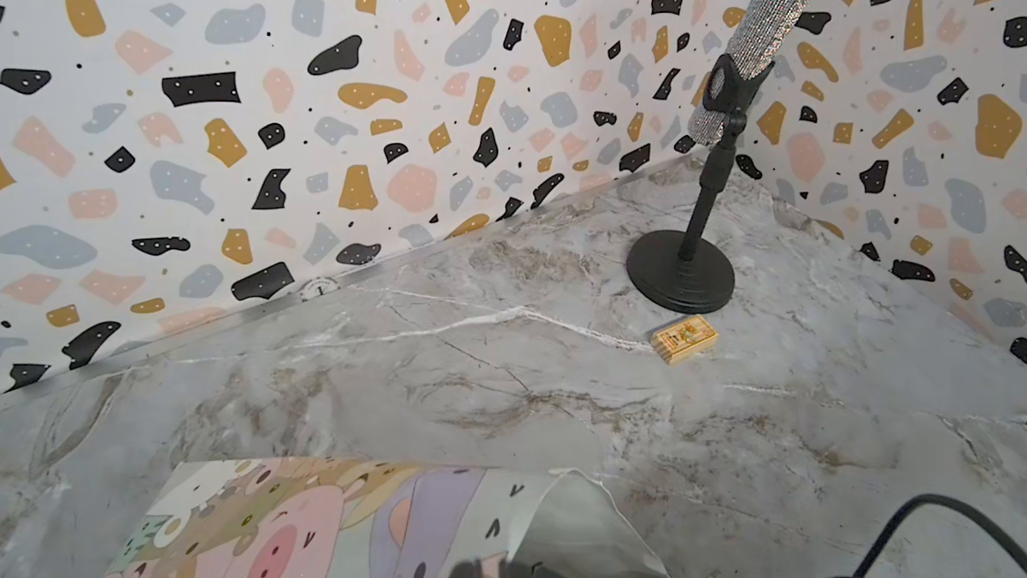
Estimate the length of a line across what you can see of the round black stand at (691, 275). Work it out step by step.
Physical size ≈ 11.3 cm
Edges: (628, 254), (733, 290)
Apparent size = √((733 − 628)² + (290 − 254)²) = 111 px
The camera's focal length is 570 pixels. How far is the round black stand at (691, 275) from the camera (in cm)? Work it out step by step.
Distance from the camera = focal length × physical size / apparent size = 570 × 11.3 / 111 = 58.0 cm
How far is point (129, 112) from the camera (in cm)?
42.4
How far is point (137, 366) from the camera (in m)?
0.498
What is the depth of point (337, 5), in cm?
46.3
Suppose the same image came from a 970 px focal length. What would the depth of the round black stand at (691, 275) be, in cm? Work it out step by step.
Distance from the camera = focal length × physical size / apparent size = 970 × 11.3 / 111 = 98.7 cm
